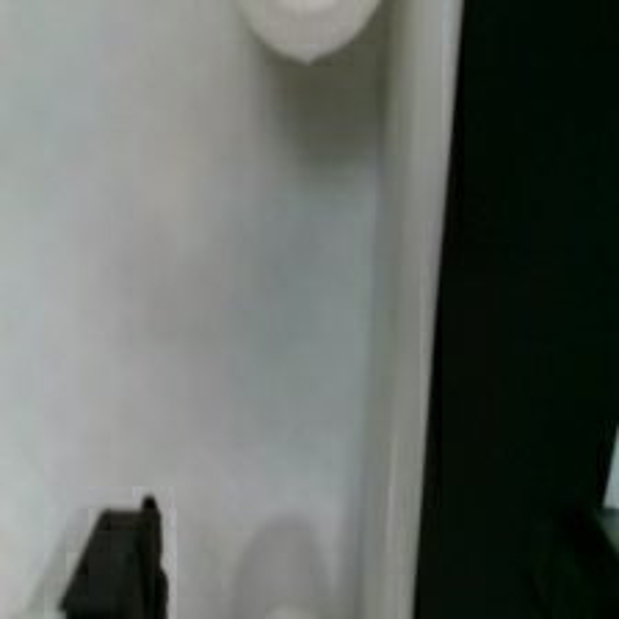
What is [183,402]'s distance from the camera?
0.366 ft

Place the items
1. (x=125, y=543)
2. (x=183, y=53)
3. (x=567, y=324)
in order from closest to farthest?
1. (x=125, y=543)
2. (x=183, y=53)
3. (x=567, y=324)

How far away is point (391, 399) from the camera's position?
0.384ft

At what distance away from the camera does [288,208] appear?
10.5cm

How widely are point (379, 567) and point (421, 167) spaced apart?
65mm

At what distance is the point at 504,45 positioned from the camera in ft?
0.334

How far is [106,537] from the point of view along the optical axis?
2.89 inches

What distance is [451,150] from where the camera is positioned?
10.6 cm

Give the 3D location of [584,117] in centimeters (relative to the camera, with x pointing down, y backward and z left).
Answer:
(-2.6, -10.7, -6.6)

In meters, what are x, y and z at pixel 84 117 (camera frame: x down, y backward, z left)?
(-0.024, -0.098, 0.052)

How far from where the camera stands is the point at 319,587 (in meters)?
0.123

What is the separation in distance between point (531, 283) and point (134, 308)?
10.1cm

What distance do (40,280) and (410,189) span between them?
9.0 cm

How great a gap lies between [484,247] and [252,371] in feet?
0.203

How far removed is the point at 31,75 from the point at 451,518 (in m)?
0.123

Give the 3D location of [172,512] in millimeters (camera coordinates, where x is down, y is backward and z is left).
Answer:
(31, -116, 38)

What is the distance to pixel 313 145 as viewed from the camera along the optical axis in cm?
10.3

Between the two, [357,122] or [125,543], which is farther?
[357,122]

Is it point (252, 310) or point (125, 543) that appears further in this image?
point (252, 310)

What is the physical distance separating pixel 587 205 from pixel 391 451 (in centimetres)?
6.1

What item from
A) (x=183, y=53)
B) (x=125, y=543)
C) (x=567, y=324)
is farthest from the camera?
(x=567, y=324)

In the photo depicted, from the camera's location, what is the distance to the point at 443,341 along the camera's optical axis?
116 mm

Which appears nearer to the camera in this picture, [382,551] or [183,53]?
[183,53]
